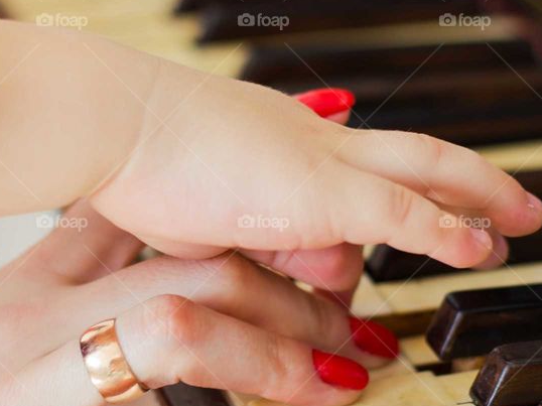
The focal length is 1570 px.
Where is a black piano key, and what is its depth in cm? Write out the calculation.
Location: (376, 61)
Edges: (241, 72), (531, 53)
Size in the image = √((531 − 241)² + (72 − 53)²) = 291 px
Real size ≈ 8.4 cm
Depth = focal length × real size ÷ size in the image = 1570 × 8.4 ÷ 291 = 45.3 cm
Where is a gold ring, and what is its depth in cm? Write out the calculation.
Location: (109, 364)
Edges: (92, 326), (126, 401)
Size in the image = √((126 − 92)² + (401 − 326)²) = 82 px
Real size ≈ 1.6 cm
Depth = focal length × real size ÷ size in the image = 1570 × 1.6 ÷ 82 = 30.6 cm
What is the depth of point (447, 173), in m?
0.330
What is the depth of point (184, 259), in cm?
33.7
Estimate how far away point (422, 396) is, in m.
0.329
